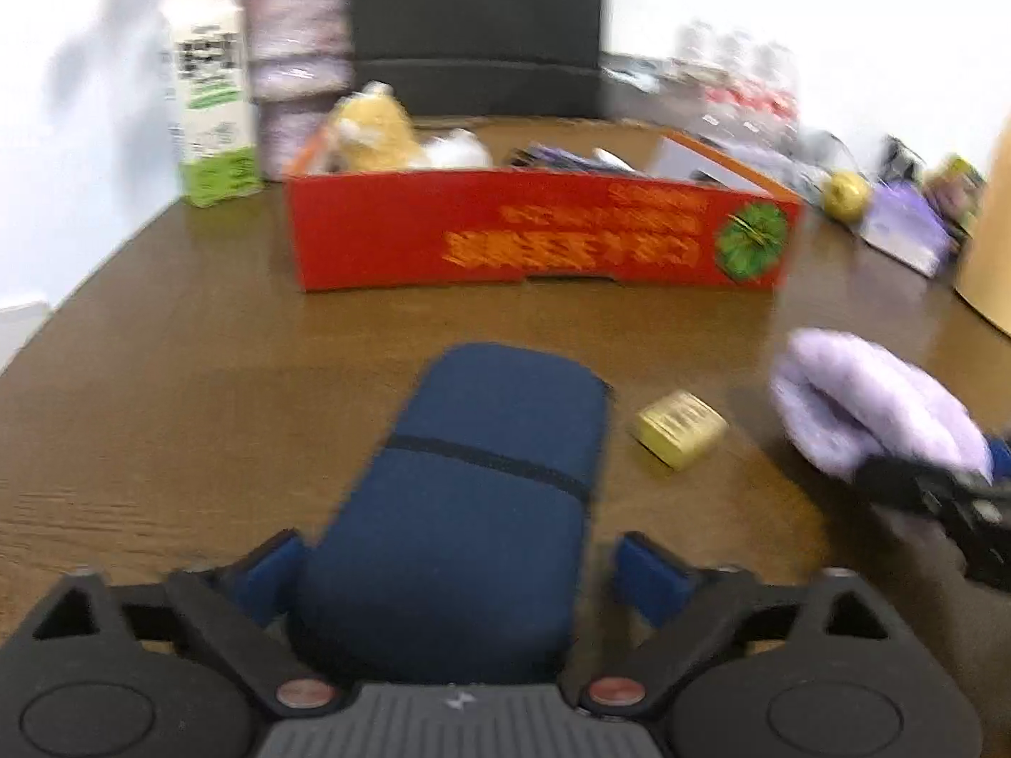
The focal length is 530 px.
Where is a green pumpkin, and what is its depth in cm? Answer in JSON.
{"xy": [751, 243], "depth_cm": 29.8}
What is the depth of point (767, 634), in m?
0.081
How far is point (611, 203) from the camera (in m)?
0.276
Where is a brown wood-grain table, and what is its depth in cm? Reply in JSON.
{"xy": [143, 374], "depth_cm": 23.8}
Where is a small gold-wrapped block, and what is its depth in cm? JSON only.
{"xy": [680, 429], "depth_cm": 19.2}
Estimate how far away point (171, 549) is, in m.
0.158
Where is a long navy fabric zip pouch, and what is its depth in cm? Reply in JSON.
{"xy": [481, 486], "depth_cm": 14.7}
